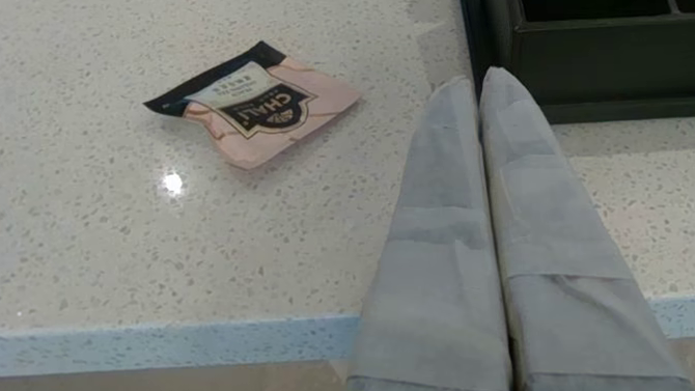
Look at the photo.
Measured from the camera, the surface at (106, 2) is 0.483 metres away.
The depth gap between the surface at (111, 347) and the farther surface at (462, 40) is 0.097 metres.
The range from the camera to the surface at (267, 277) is 0.324 metres.
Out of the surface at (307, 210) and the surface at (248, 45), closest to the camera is the surface at (307, 210).
